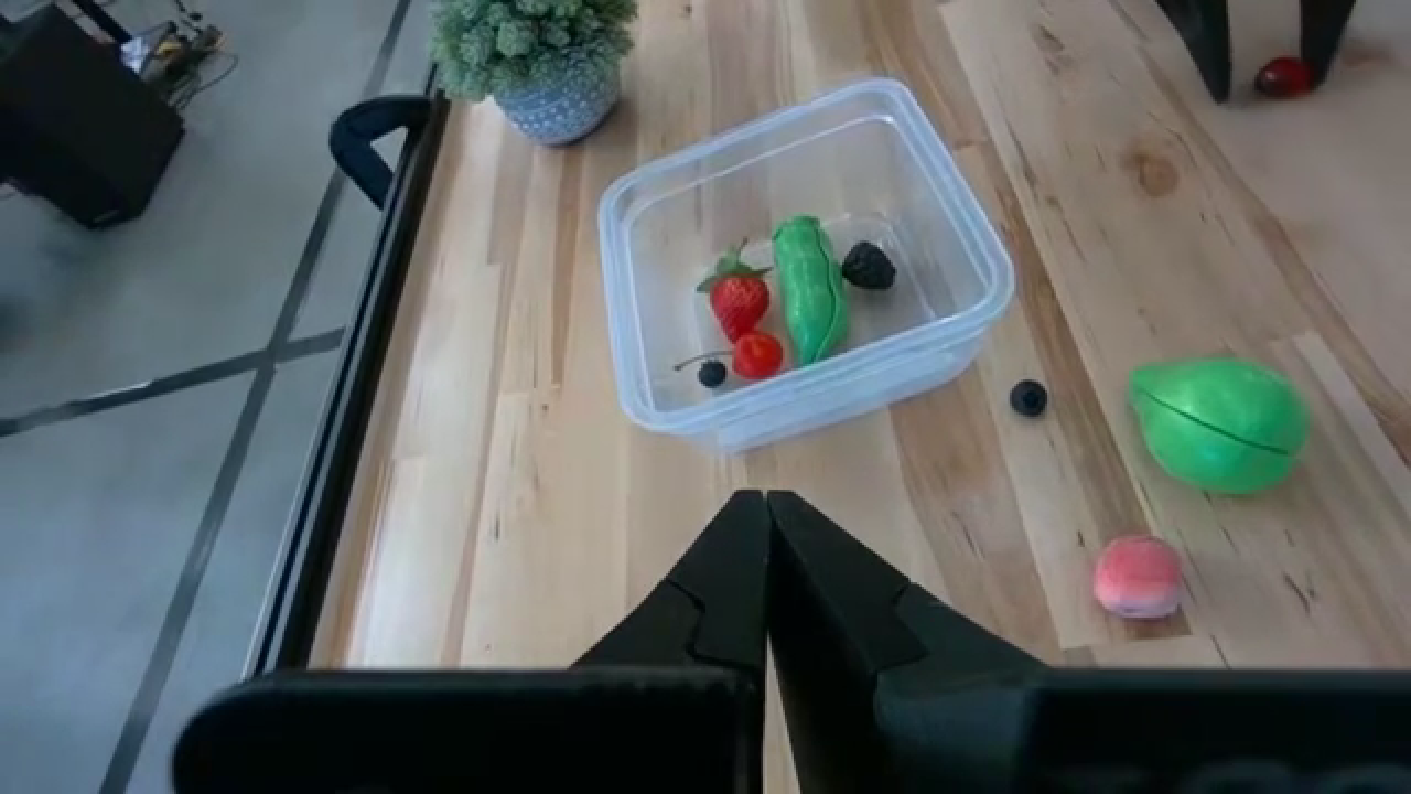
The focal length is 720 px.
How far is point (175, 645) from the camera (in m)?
1.679
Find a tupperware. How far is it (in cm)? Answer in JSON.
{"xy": [805, 254], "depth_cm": 36.3}
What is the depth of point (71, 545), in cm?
201.5
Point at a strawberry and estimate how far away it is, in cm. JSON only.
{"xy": [739, 292], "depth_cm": 36.8}
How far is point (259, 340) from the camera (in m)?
2.229
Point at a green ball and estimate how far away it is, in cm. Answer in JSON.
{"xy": [1218, 420], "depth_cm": 24.2}
